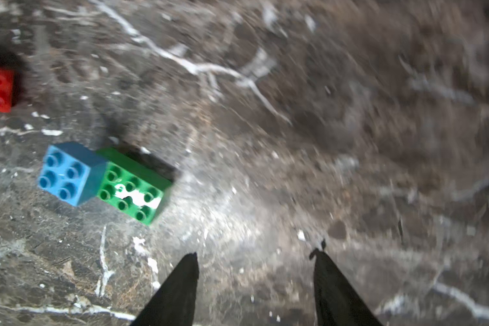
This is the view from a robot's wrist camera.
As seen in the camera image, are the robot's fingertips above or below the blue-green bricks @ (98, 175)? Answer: below
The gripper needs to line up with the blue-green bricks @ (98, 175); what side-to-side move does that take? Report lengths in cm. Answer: 11.9cm left
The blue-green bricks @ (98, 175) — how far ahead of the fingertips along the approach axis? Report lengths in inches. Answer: 2.9in
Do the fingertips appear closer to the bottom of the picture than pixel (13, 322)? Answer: no
